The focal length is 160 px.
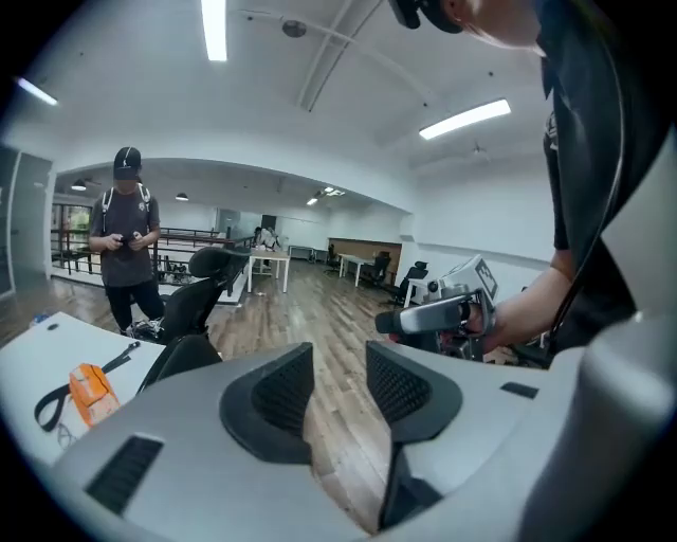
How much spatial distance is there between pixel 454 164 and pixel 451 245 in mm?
1650

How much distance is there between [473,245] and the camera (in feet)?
7.651

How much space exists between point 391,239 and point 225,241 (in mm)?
3885

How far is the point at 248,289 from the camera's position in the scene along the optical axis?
288.4cm

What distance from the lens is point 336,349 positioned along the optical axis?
168.5 centimetres

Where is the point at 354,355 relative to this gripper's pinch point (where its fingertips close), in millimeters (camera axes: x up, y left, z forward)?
(-925, -184, 1519)

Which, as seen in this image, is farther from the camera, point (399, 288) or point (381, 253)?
point (381, 253)

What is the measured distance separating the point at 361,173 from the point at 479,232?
7.802 feet

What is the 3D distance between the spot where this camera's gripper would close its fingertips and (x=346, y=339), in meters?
2.021

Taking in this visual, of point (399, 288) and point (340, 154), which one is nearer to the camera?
point (340, 154)

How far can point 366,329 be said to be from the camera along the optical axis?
7.328 ft

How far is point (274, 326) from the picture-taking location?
1.933 m

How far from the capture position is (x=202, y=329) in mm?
699

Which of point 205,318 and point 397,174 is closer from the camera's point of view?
point 205,318

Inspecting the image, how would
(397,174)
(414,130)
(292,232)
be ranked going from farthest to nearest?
(292,232) > (397,174) > (414,130)

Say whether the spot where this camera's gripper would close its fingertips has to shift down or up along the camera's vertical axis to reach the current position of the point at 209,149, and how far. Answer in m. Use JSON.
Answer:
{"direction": "up", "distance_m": 1.750}

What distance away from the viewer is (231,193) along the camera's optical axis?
15.203ft

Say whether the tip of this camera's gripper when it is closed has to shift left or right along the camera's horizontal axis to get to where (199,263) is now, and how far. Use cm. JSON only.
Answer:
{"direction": "left", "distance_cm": 49.2}

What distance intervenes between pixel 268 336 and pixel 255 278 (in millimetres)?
2463

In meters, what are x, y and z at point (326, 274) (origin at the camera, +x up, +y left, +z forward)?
(-0.284, 0.401, 5.709)

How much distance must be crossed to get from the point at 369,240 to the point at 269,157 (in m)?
3.827

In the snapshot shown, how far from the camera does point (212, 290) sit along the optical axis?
0.571 meters

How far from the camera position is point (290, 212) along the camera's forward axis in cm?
548.6

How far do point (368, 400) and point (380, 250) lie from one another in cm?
416.1

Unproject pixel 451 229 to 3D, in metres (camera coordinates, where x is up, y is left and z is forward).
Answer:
(0.740, -2.232, 2.713)

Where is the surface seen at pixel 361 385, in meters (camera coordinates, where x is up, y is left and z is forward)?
(-1.045, -0.208, 1.203)

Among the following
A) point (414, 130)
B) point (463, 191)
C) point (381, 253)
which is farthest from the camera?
point (381, 253)
